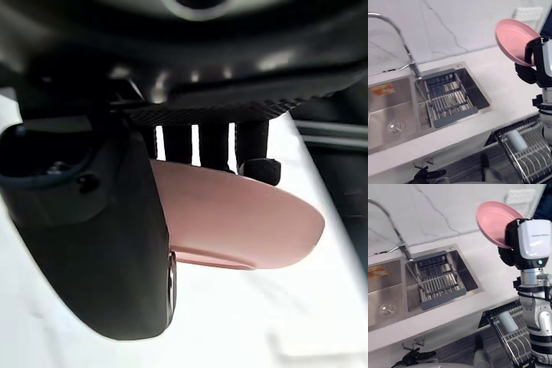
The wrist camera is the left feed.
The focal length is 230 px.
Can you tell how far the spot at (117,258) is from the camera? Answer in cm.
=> It's 5.9 centimeters away.
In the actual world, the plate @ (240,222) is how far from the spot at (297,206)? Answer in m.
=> I'd say 0.025 meters.
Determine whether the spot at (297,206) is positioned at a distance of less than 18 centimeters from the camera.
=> yes
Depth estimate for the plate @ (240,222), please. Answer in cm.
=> About 8.8 centimeters.
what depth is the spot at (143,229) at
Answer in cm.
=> Looks like 6.1 centimeters.
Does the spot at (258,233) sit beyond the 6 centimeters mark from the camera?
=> yes
